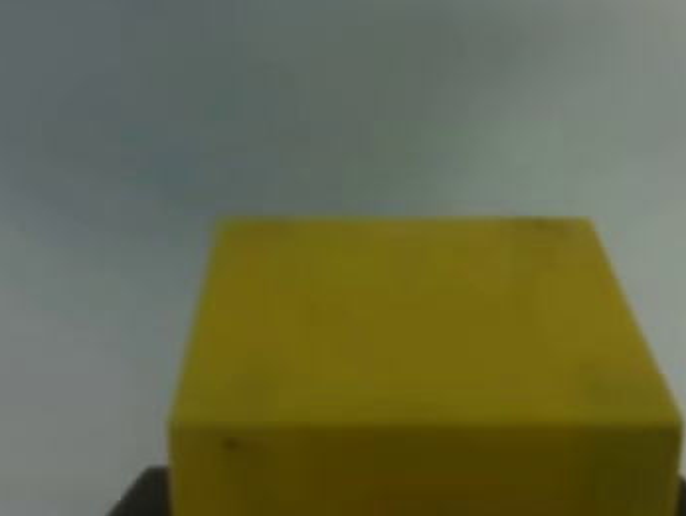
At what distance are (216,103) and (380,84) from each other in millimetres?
25

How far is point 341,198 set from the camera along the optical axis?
0.193 m

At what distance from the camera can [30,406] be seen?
20.6 centimetres

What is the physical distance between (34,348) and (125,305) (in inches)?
0.67

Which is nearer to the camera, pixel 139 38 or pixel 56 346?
pixel 139 38

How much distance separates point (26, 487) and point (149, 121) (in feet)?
0.233

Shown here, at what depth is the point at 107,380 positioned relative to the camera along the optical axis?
0.205 m

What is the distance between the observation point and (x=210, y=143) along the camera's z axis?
0.615 ft

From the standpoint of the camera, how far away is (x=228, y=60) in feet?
0.596

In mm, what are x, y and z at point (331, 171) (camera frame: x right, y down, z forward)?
(-2, -14, 190)

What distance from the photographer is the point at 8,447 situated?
0.209 m

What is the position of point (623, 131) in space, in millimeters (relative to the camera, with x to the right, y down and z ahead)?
(45, -20, 190)

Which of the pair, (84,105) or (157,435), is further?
(157,435)

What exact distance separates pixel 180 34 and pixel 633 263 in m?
0.083

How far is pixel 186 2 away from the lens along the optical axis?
0.583ft

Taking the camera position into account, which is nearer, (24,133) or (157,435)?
(24,133)

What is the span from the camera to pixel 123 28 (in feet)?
0.587

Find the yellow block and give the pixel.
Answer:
[426,433]
